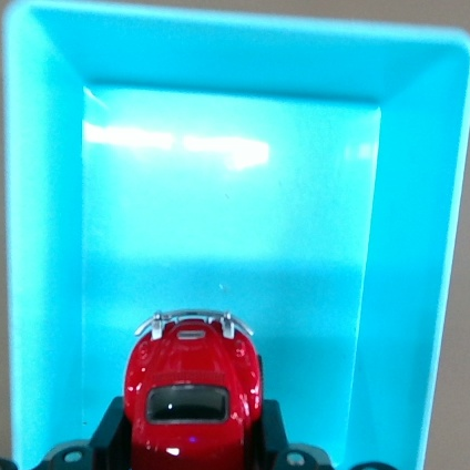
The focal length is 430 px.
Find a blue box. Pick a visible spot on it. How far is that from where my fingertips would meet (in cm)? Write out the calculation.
Where the fingertips would meet: at (198, 424), depth ~ 16.4 cm
Blue box: at (257, 166), depth ~ 32.2 cm
Forward = object depth - fingertip depth = 32.2 - 16.4 = 15.8 cm
Right of the fingertips ~ 3.4 cm
Down from the fingertips ~ -13.6 cm
Total distance = sqrt(forward**2 + right**2 + down**2) = sqrt(15.8**2 + 3.4**2 + (-13.6)**2) = 21.1 cm
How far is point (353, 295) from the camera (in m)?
0.341
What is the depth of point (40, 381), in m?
0.265
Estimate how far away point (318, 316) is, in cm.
34.2
